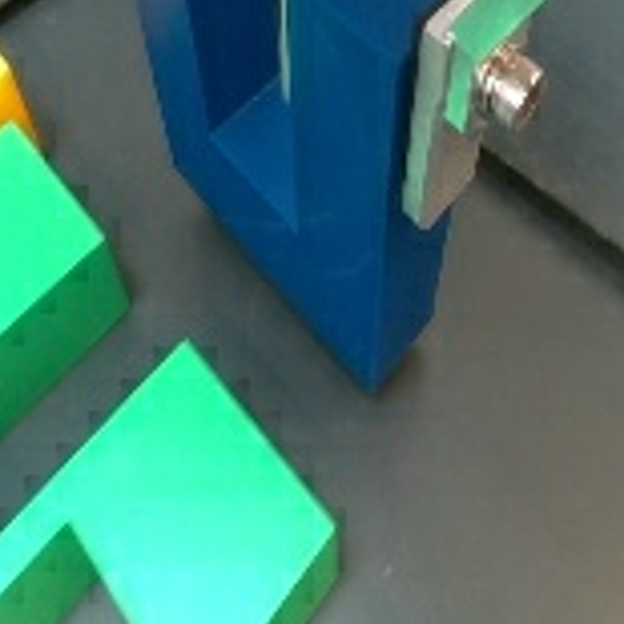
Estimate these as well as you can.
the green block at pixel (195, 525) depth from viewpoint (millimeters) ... 159
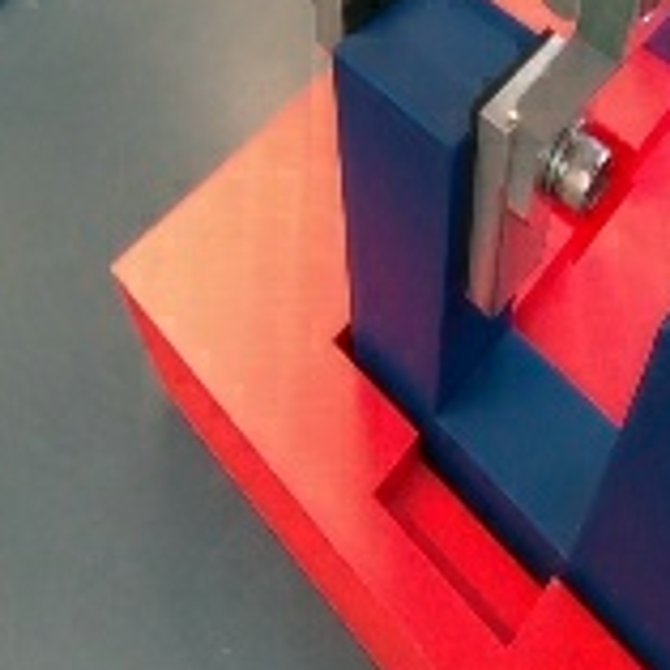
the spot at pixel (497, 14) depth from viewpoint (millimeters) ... 128
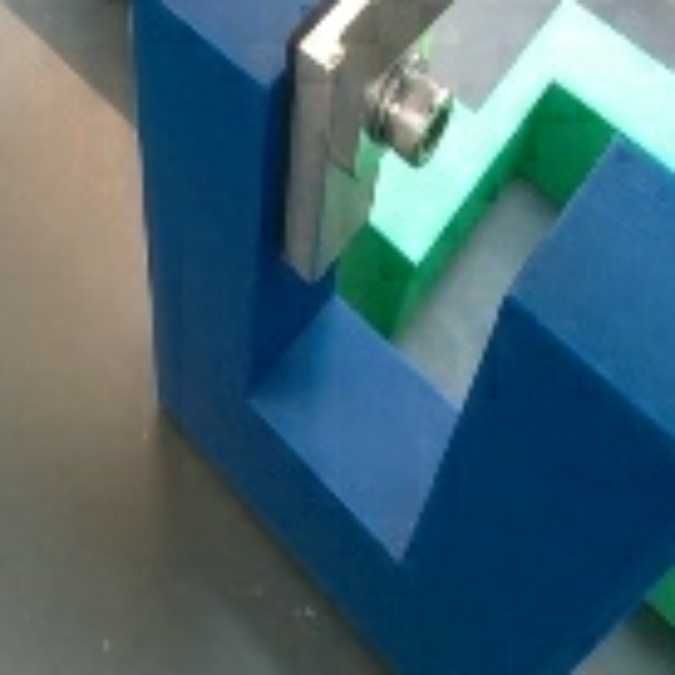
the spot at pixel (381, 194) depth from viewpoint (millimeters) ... 204
